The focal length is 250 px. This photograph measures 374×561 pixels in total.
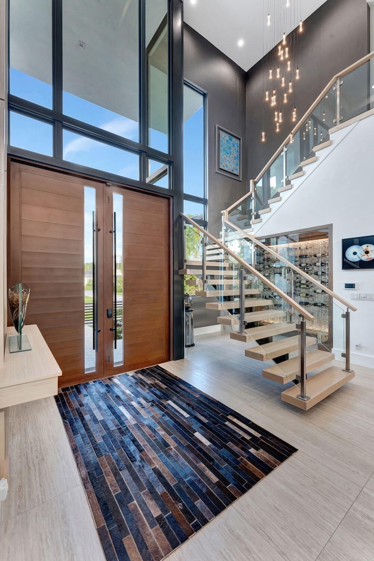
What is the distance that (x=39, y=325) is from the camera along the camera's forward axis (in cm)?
306

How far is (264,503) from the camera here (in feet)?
5.26

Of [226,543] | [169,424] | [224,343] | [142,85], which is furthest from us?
[224,343]

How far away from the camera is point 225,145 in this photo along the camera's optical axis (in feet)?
23.8

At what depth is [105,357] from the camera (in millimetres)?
3594

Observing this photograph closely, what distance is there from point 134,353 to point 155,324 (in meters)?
0.56

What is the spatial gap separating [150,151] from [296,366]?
379 centimetres

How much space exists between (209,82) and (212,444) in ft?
27.7

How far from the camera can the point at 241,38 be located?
6.95 meters

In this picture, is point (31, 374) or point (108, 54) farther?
point (108, 54)

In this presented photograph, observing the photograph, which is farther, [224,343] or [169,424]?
[224,343]

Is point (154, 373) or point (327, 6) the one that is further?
point (327, 6)

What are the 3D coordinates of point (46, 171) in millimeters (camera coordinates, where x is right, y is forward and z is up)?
(-1788, 3141, 1386)

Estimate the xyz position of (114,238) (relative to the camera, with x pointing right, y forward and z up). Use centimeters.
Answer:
(-108, 368, 62)

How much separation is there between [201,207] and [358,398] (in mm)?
5337

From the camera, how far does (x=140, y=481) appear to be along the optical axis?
1805mm

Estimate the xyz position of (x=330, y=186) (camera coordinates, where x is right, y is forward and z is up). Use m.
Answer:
(2.68, 4.58, 1.76)

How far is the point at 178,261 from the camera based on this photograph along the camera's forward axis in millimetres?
4359

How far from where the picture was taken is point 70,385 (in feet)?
10.9

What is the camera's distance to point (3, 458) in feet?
4.92

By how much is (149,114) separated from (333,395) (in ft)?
16.4

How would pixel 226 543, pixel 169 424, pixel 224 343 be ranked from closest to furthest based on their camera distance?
pixel 226 543
pixel 169 424
pixel 224 343

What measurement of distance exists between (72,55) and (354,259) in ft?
18.2
